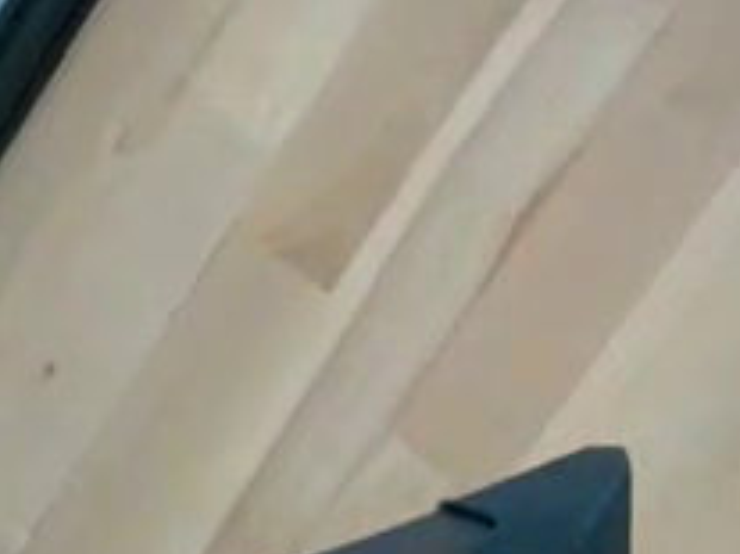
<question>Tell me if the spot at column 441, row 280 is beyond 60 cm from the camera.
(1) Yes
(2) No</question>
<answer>(2) No</answer>
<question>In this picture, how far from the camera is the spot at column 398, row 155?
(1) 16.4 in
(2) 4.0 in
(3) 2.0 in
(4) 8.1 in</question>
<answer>(1) 16.4 in</answer>
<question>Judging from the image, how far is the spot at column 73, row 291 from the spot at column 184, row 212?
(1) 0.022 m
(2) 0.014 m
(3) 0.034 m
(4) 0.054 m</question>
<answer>(4) 0.054 m</answer>
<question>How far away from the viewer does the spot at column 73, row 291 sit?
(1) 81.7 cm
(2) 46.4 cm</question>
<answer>(2) 46.4 cm</answer>
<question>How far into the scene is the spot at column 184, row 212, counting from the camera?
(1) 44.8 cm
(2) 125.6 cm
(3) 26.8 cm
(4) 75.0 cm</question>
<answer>(1) 44.8 cm</answer>
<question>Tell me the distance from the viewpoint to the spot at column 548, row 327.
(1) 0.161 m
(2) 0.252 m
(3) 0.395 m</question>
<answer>(3) 0.395 m</answer>
